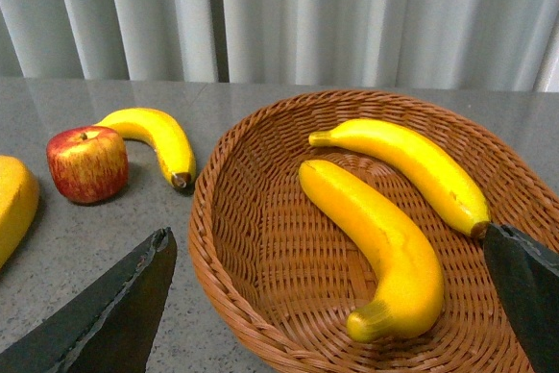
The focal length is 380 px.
depth of the small apple @ <88, 164> (cm)	33.6
the small apple @ <88, 164> left-right offset (cm; use signs: + is right)	-18.4
